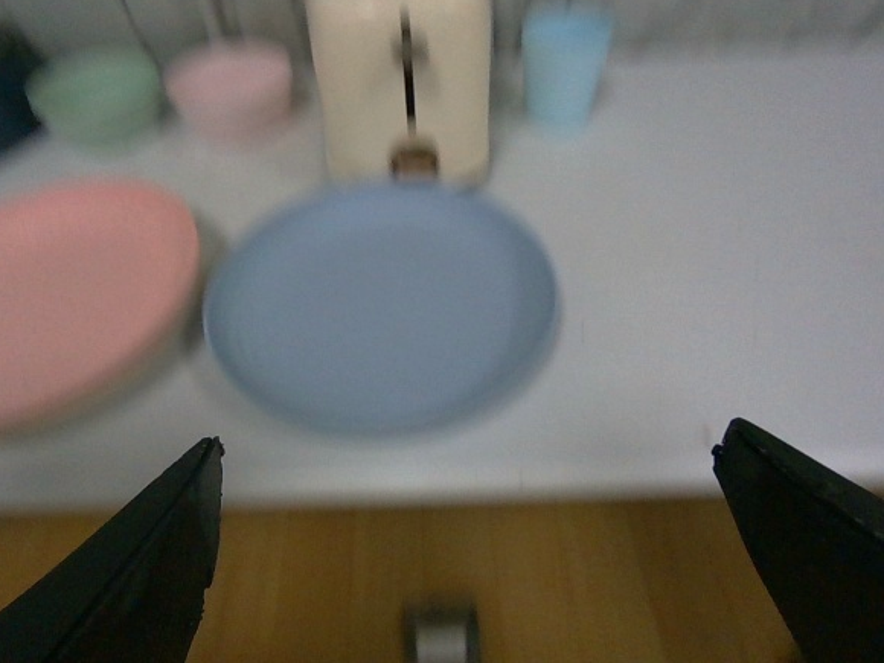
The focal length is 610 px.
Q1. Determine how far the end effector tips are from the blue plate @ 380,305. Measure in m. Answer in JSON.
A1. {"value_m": 0.347}

